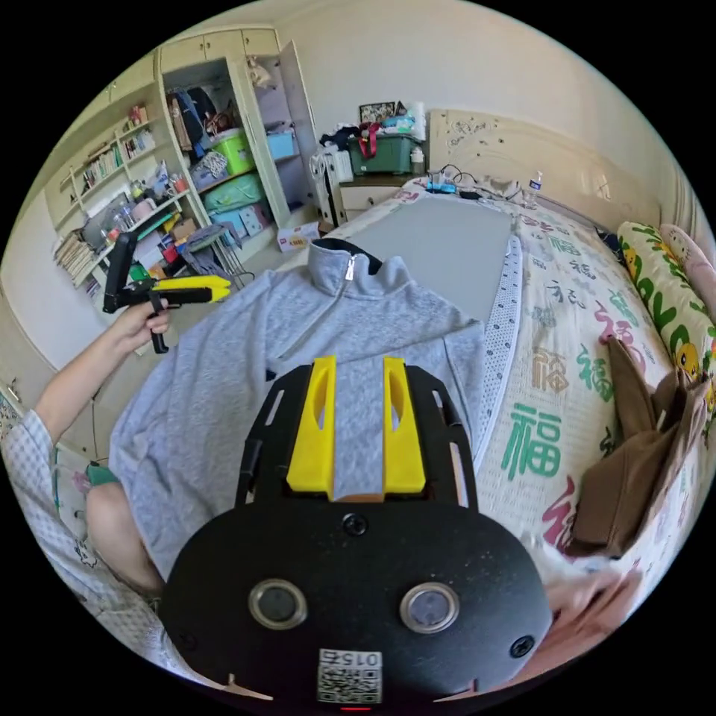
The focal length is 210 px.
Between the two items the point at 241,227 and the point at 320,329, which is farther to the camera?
the point at 241,227

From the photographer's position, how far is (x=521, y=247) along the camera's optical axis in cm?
70.2

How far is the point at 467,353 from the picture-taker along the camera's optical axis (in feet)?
1.311

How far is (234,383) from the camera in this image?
419mm

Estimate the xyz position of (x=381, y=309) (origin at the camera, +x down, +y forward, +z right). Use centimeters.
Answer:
(-14.0, 51.6, 4.8)

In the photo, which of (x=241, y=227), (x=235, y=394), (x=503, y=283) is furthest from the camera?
(x=241, y=227)

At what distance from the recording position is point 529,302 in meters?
0.498

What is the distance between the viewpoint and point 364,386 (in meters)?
0.393

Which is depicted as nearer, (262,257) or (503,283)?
(503,283)

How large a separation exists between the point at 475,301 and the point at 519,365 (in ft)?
0.695

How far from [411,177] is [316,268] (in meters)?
2.065

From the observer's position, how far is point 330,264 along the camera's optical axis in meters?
0.546

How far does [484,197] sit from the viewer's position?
1220mm

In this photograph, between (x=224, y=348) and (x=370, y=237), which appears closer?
(x=224, y=348)

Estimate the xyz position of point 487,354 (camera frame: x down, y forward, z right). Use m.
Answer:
(-0.024, 0.411, 0.271)

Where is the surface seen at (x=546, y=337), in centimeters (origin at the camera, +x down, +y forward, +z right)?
(-7.4, 42.3, 47.9)

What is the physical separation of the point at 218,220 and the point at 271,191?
2.696 feet

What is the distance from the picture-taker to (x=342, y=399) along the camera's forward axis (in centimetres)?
38.3

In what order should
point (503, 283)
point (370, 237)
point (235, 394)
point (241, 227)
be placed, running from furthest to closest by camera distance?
1. point (241, 227)
2. point (370, 237)
3. point (503, 283)
4. point (235, 394)

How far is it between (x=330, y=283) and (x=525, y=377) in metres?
0.548

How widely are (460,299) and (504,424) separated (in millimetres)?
344

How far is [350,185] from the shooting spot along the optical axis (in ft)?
5.794

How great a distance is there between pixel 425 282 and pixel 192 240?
230.4 centimetres
